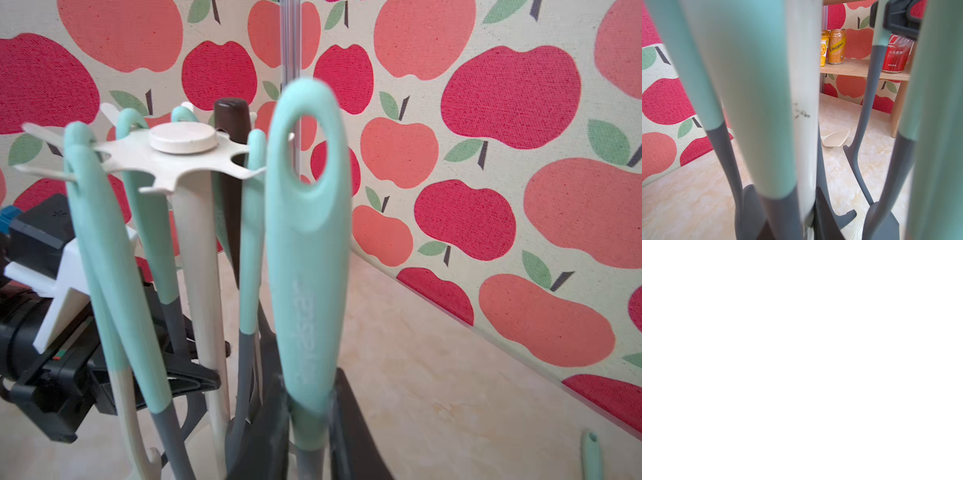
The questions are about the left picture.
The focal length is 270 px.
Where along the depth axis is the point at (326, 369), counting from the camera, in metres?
0.073 metres.

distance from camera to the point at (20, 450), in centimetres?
35.1 centimetres.

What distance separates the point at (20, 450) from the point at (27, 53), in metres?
0.539 metres.

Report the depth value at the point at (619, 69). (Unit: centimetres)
35.4 centimetres.

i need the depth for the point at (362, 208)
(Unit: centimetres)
70.8 centimetres.

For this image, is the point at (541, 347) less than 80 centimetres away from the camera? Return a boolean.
True

